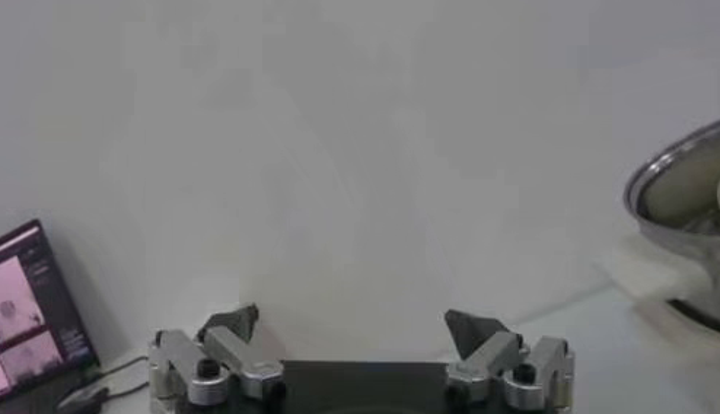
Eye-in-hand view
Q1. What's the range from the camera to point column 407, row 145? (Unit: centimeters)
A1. 67.2 centimeters.

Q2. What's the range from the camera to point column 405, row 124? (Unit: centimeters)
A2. 66.7 centimeters.

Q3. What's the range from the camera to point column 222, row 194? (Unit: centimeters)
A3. 70.8 centimeters.

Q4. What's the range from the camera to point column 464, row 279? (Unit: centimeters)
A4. 70.7 centimeters.

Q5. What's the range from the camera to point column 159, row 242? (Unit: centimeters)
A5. 73.3 centimeters.

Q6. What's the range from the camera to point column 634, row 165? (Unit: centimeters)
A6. 65.6 centimeters.

